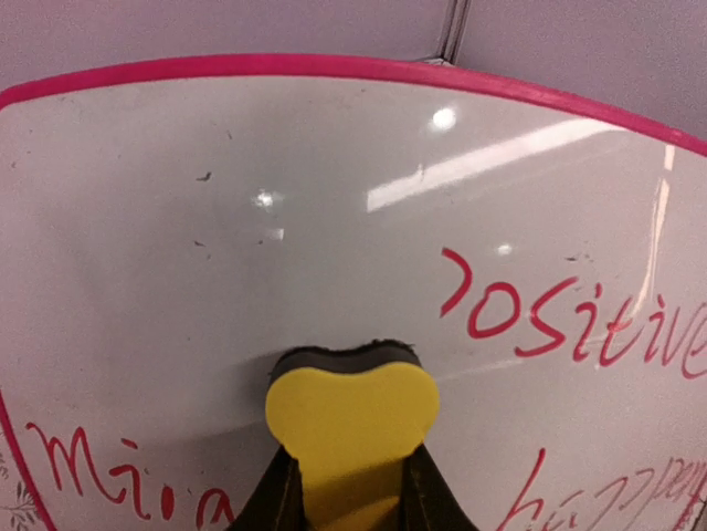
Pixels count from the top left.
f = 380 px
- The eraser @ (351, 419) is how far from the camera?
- 7.7 centimetres.
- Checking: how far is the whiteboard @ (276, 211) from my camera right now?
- 8.8 centimetres.
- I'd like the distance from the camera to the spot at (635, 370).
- 10.2 centimetres.
